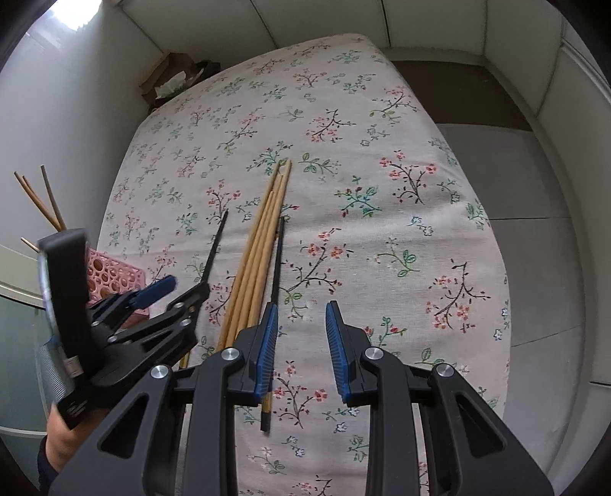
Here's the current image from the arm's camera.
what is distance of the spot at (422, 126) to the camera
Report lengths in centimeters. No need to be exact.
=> About 20 cm.
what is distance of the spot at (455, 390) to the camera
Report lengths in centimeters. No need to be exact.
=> About 5 cm.
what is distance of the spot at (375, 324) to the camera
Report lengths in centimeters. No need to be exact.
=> About 16 cm.
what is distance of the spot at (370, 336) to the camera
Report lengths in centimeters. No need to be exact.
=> About 16 cm.
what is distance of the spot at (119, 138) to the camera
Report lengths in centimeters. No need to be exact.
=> About 47 cm.
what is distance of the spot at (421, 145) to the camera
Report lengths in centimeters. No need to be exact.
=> About 19 cm.
